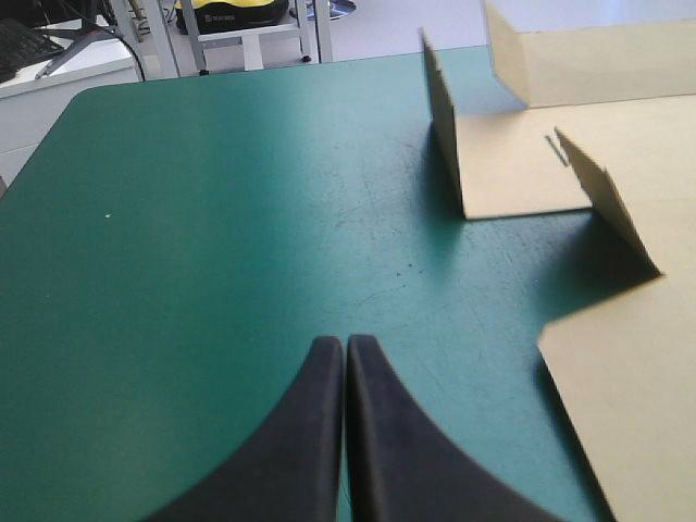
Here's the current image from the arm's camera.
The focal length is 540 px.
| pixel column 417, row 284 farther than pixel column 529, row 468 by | 0.110 metres |
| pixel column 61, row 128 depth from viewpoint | 0.642 metres |
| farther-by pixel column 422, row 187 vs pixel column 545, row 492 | 0.217 metres |
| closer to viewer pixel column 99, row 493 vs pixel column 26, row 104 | pixel column 99, row 493 |
